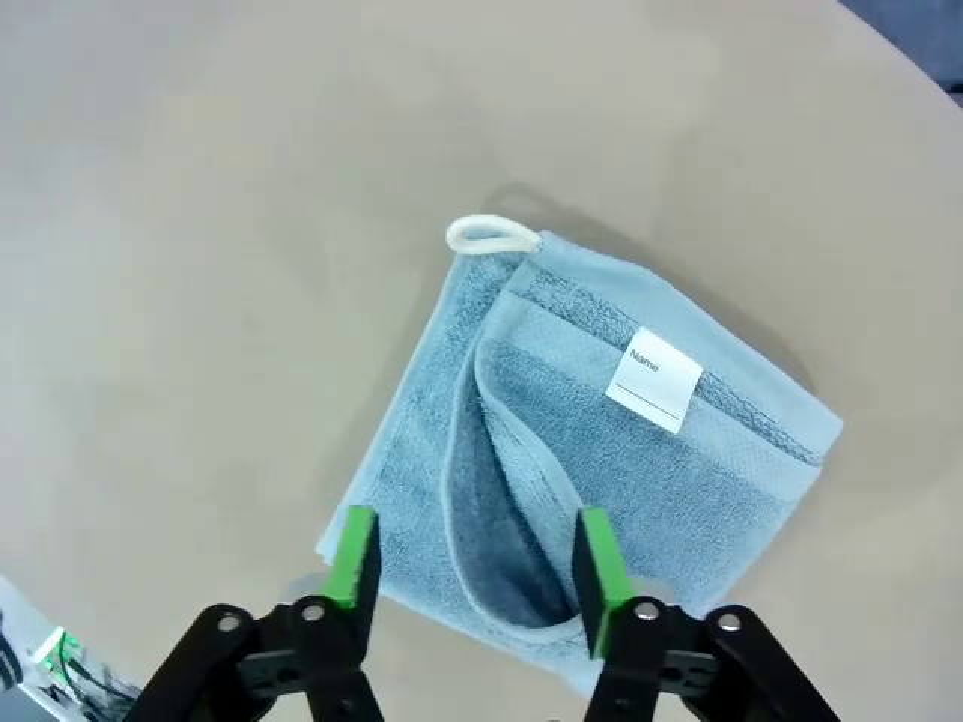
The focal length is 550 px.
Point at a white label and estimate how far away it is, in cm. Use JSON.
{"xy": [653, 379], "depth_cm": 19.5}
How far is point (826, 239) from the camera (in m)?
0.193
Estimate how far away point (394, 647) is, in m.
0.271
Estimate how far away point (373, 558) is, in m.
0.134
